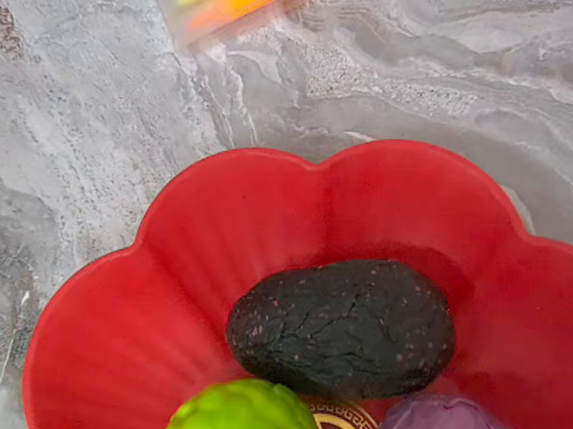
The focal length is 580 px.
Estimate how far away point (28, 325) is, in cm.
31.2
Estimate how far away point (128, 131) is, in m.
0.345
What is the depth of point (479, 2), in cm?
33.2
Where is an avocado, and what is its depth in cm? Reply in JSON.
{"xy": [343, 329], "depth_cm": 22.8}
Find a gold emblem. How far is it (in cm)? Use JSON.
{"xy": [348, 426], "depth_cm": 26.4}
